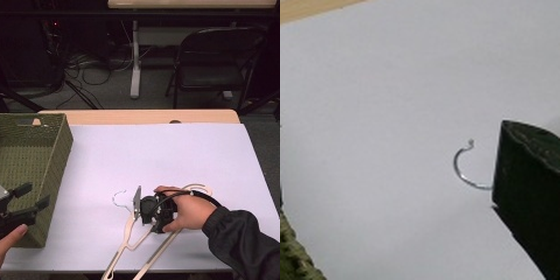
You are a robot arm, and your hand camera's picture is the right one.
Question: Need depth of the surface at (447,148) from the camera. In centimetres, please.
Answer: around 34.4cm

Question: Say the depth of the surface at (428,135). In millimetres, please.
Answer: around 351mm

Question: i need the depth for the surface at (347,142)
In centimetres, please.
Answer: around 33.1cm

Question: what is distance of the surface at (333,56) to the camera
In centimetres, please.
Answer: around 42.2cm

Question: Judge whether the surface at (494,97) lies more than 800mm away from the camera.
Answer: nope

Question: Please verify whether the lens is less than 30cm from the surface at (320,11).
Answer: nope

